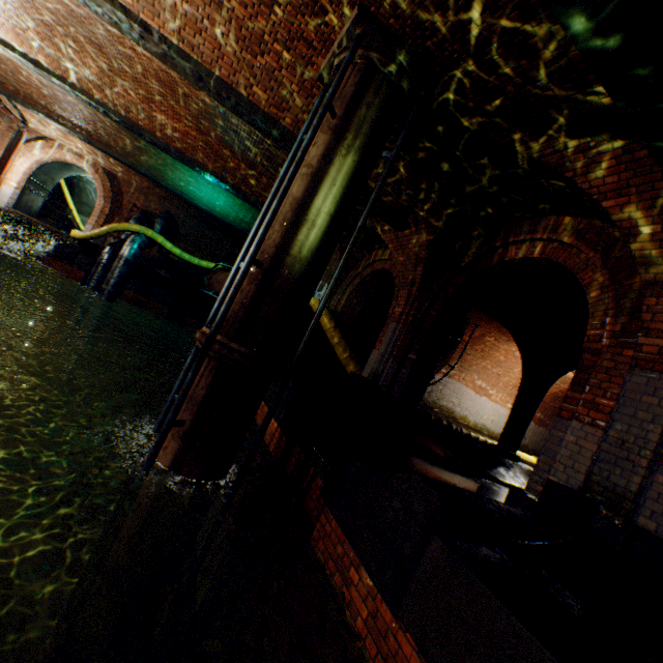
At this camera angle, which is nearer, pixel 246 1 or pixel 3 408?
pixel 246 1

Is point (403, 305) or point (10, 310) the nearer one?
point (403, 305)

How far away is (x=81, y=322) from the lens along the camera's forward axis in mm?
15047

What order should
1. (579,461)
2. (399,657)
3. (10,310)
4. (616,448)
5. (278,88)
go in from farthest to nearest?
1. (10,310)
2. (278,88)
3. (579,461)
4. (616,448)
5. (399,657)

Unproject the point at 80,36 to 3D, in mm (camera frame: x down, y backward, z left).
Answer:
(-6404, -7203, 5459)

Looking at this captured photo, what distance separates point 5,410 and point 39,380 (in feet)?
9.47

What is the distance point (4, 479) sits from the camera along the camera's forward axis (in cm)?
820

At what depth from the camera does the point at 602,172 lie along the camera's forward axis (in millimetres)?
4066

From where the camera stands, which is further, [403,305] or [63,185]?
[63,185]

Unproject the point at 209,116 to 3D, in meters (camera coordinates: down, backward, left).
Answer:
(-5.14, -7.93, 2.91)

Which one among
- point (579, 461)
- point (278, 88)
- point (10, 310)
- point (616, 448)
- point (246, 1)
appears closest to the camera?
point (616, 448)

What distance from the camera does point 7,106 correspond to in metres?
15.0

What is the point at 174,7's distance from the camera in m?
4.94

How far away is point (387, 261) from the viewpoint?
10.4 metres

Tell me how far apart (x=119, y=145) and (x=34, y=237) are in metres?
7.16

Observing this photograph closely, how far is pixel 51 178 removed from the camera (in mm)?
19922

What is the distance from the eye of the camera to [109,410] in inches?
545

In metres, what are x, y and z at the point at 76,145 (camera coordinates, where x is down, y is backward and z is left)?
(-9.07, -16.17, 12.46)

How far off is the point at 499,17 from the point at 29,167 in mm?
21685

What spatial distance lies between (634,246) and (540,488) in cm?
322

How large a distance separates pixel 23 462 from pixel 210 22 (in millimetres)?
11185

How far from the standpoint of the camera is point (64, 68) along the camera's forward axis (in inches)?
333

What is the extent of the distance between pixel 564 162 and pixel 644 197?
1028 mm
